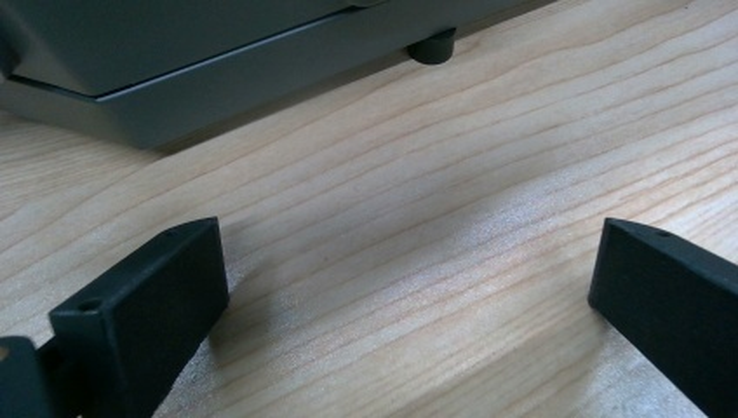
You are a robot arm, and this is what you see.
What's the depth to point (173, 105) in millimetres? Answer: 128
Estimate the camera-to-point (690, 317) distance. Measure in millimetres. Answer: 71
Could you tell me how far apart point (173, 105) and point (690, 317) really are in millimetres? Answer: 150
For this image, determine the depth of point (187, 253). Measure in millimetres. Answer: 76
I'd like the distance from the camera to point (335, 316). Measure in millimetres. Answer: 119
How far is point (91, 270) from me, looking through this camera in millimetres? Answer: 126
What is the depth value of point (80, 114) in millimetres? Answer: 123
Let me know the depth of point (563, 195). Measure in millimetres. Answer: 140
